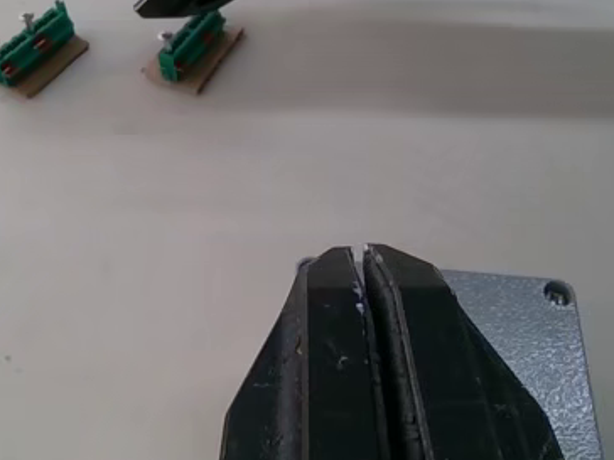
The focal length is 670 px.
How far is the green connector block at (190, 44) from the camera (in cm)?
32.3
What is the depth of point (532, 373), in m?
0.16
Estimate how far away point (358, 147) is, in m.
0.28
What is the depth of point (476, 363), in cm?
6.8
